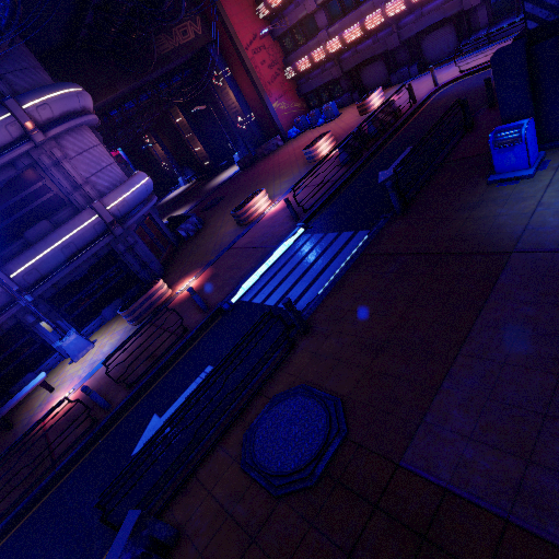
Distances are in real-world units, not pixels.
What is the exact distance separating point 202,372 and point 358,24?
2622cm

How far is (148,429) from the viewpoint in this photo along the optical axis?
8986mm

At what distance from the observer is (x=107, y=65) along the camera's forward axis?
24121 millimetres

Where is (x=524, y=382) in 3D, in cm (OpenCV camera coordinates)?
(357, 151, 508)

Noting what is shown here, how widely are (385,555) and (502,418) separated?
2.41m

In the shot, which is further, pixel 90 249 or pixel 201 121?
pixel 201 121

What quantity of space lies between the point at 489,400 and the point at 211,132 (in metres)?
37.5

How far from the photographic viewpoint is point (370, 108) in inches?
933

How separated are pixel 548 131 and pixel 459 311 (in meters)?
6.39

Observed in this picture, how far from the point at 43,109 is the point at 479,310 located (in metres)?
17.4

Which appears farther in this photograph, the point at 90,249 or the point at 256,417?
the point at 90,249

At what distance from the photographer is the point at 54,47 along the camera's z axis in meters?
21.9

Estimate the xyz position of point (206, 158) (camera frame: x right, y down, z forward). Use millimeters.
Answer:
(-8201, -13387, 39648)

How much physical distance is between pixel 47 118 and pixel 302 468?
16912 millimetres

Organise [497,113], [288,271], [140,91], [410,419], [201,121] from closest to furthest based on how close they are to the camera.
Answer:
[410,419] → [288,271] → [497,113] → [140,91] → [201,121]

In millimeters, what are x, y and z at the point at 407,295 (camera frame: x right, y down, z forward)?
(2835, 385, 7812)

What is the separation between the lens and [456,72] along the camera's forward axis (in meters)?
20.6

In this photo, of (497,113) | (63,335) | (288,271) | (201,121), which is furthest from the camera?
(201,121)

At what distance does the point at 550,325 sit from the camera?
559cm

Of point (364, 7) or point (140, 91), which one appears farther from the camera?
point (140, 91)

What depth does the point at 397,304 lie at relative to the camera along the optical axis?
25.4 ft

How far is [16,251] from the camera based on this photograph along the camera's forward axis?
1496 centimetres

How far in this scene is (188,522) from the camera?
234 inches
